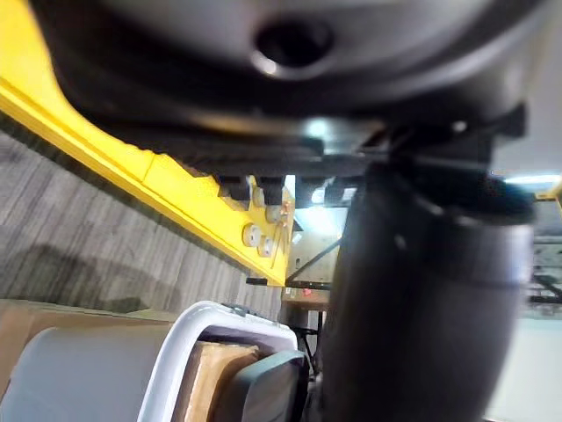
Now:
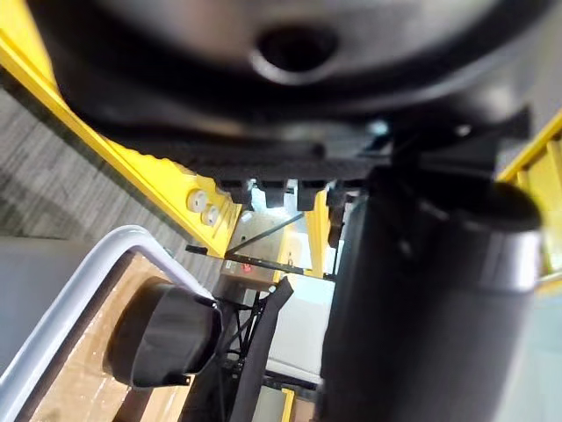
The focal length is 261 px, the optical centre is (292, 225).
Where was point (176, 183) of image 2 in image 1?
[230, 221]
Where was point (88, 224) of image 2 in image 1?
[156, 277]
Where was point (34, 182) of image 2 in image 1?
[103, 248]
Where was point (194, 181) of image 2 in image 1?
[247, 216]
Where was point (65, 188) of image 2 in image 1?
[131, 248]
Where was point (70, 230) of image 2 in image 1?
[141, 287]
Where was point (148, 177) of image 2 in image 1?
[202, 220]
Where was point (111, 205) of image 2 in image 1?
[173, 254]
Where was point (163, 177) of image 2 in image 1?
[216, 217]
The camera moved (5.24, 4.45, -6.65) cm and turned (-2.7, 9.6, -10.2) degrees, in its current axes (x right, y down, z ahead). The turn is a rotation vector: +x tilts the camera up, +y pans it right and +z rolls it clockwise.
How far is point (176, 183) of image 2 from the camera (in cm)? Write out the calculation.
Same point in image 1: (230, 221)
Lens distortion: small
Corrected for the turn = (230, 221) rotated by (2.7, -9.6, 10.2) degrees = (184, 193)
Shift in y = 193 - 183 = 10 px
Pixels from centre = 193 - 225 = -32 px
Depth = (focal length × move down - pixels from centre × move ahead) / shift = (261 × 4.45 - (-32) × (-6.65)) / 10 = (1161.45 - 212.8) / 10 = 948.65 / 10 = 94.9 cm
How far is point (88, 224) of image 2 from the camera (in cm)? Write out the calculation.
Same point in image 1: (156, 277)
Lens distortion: small
Corrected for the turn = (156, 277) rotated by (2.7, -9.6, 10.2) degrees = (89, 238)
Shift in y = 238 - 224 = 14 px
Pixels from centre = 238 - 225 = 13 px
Depth = (focal length × move down - pixels from centre × move ahead) / shift = (261 × 4.45 - 13 × (-6.65)) / 14 = (1161.45 - (-86.45)) / 14 = 1247.9 / 14 = 89.1 cm
